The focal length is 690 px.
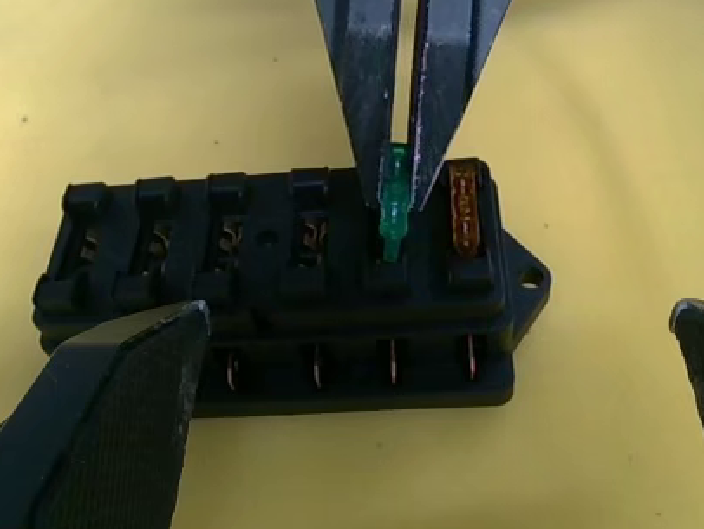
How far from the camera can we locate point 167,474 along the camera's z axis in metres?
0.084

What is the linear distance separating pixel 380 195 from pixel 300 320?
28 mm

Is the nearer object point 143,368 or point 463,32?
point 143,368

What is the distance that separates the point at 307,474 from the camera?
0.136m

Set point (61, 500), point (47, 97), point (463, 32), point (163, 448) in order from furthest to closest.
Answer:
point (47, 97)
point (463, 32)
point (163, 448)
point (61, 500)

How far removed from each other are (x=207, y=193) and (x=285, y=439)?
0.177 ft

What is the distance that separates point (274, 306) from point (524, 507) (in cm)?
6.1

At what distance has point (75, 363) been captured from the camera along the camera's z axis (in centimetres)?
7.3

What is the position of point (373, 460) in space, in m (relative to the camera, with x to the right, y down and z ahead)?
(0.004, 0.040, 0.136)

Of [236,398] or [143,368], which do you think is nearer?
[143,368]

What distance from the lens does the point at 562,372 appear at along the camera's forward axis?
142 mm

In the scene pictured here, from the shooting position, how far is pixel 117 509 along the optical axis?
7.1 centimetres

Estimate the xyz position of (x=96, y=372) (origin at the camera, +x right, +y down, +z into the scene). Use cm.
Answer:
(-2.7, 1.1, 7.1)

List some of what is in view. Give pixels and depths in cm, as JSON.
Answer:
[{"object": "green fuse", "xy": [392, 217], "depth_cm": 12.4}, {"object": "orange fuse", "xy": [463, 210], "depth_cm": 13.1}]

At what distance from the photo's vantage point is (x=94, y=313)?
13.4cm

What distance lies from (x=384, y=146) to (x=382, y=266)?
22mm

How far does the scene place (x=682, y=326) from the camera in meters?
0.097

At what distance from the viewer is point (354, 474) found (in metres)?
0.135
